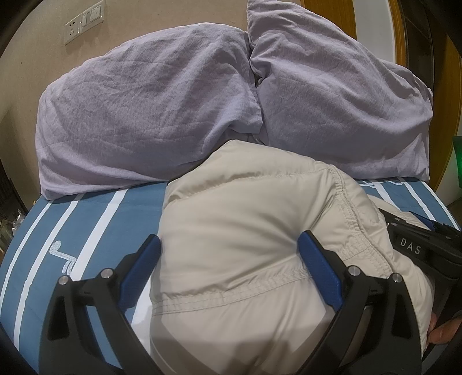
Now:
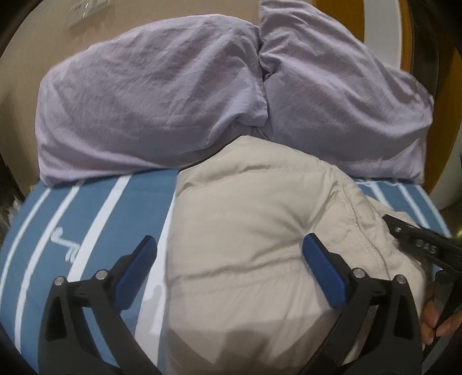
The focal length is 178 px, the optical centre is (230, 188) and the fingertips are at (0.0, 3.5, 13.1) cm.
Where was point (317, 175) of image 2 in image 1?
[312, 177]
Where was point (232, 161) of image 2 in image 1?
[217, 169]
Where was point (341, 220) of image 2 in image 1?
[340, 224]
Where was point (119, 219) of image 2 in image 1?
[115, 232]
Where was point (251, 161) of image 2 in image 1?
[238, 168]
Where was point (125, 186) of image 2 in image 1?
[122, 200]
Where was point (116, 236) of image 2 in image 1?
[111, 249]
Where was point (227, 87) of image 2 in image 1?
[218, 95]
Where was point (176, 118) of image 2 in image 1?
[168, 130]
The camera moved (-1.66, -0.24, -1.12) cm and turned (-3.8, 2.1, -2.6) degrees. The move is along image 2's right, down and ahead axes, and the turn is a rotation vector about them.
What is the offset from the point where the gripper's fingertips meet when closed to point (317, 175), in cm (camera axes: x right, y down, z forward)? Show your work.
Match in image 1: (312, 177)
Lens distortion: too large to triangulate
Depth by eye ~ 13.3 cm
Right of the camera ~ 7.1 cm
Down from the camera ~ -1.1 cm
Offset = (right, down, depth) - fingertips = (7.1, -1.1, 13.3) - (0.0, 3.5, 13.1) = (7.1, -4.6, 0.2) cm
Would closing now pinch that exact spot? no
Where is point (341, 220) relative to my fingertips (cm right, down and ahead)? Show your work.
Match in image 1: (340, 224)
Lens distortion: too large to triangulate
Depth by eye ~ 11.7 cm
Right of the camera ~ 8.6 cm
Down from the camera ~ 2.5 cm
Offset = (right, down, depth) - fingertips = (8.6, 2.5, 11.7) - (0.0, 3.5, 13.1) = (8.6, -1.0, -1.4) cm
Would closing now pinch that exact spot? no
